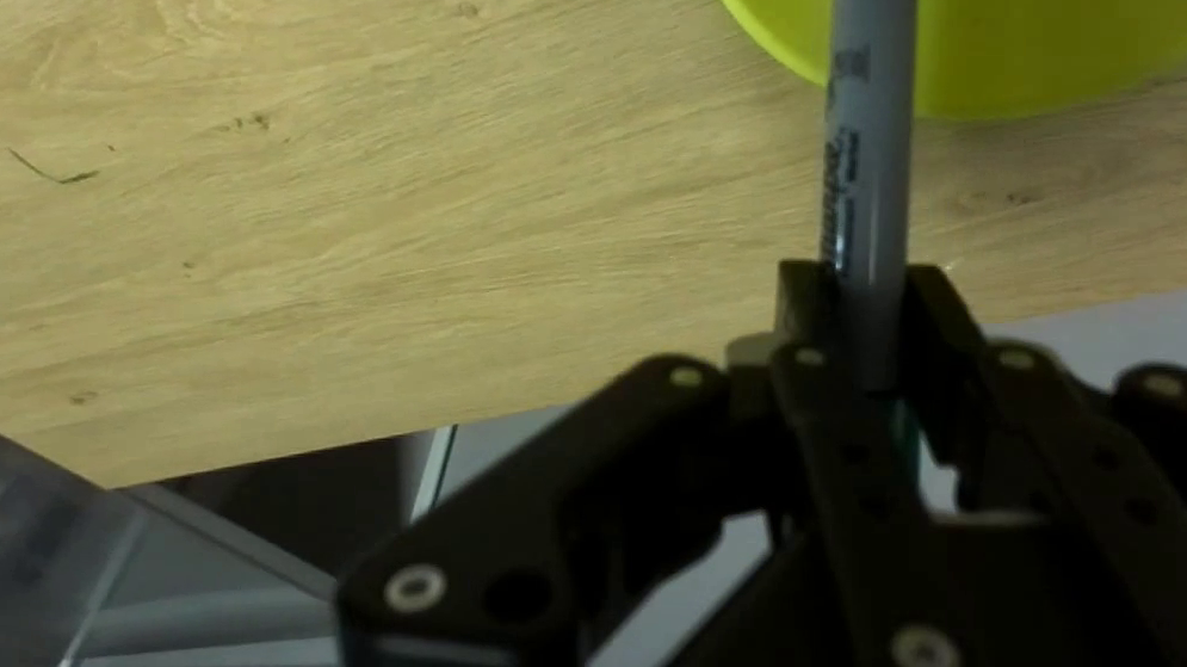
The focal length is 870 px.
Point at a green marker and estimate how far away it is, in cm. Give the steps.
Position in the image: (873, 72)
Edges: (825, 146), (909, 149)
Size in pixels = √((909 - 825)² + (149 - 146)²) = 84 px
Real size ≈ 1.5 cm
Depth = focal length · real size / size in pixels = 870 · 1.5 / 84 = 15.5 cm
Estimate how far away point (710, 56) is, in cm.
35.4
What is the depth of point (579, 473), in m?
0.099
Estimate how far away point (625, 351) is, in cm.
49.0
